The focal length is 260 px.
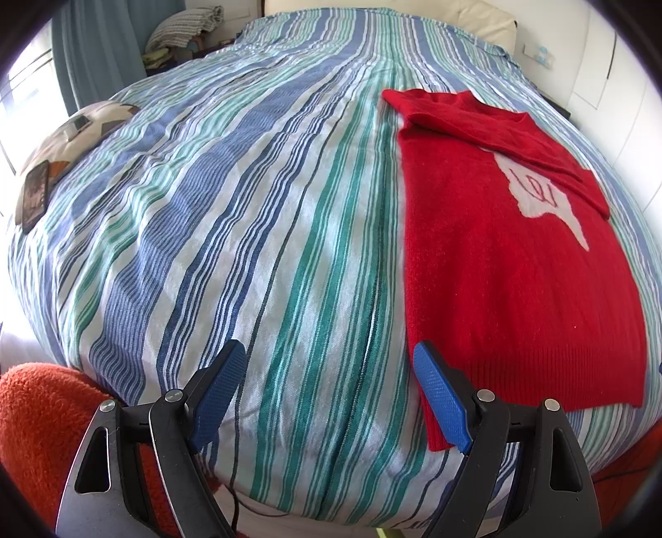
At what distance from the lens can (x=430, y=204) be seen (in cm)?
17.9

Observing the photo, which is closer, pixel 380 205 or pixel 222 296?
pixel 222 296

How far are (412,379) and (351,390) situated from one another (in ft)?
0.107

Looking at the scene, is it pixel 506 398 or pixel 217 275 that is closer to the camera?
pixel 506 398

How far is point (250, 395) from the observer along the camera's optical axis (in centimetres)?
12.1

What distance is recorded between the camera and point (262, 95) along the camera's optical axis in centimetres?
31.5

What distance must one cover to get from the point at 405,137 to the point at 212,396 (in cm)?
27.9

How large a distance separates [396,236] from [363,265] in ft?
0.112

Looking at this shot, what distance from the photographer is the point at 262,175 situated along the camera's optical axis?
201 millimetres

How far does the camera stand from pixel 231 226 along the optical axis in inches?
6.72

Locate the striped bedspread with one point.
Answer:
(256, 231)

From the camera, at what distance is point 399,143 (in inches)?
9.19

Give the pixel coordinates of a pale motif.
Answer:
(542, 194)

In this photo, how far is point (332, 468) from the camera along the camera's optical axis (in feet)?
0.365

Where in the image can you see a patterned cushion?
(70, 140)

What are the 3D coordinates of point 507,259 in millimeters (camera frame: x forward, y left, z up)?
(150, -128, 11)

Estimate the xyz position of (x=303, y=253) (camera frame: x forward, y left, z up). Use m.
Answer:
(0.158, 0.015, 0.013)

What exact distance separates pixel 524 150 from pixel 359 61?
501mm

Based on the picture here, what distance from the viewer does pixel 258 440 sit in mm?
117
